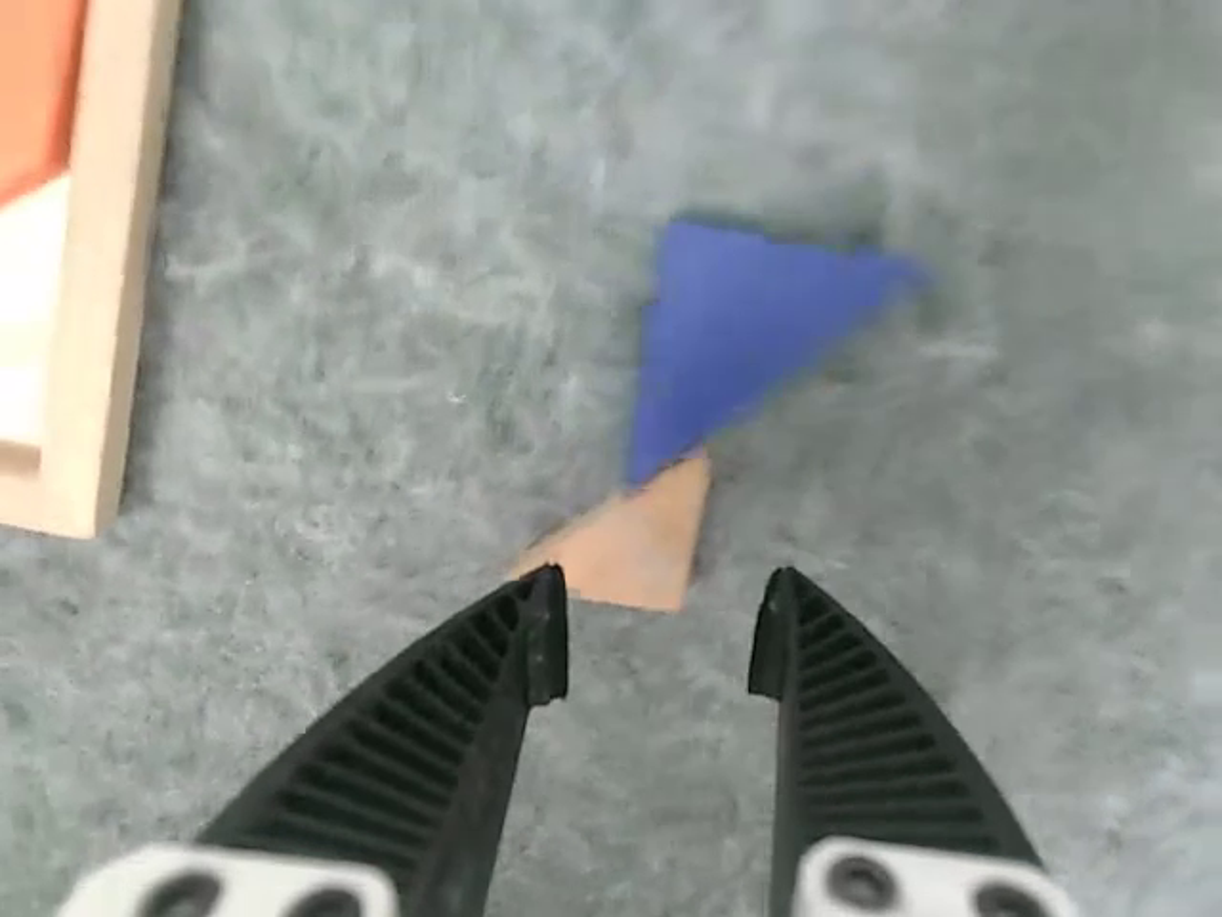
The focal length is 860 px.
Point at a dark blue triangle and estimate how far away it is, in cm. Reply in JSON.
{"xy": [737, 321], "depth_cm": 15.4}
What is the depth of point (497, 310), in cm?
16.0
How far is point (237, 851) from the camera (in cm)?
7.5
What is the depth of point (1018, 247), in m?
0.163
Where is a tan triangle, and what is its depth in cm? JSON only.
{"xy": [632, 549], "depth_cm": 16.3}
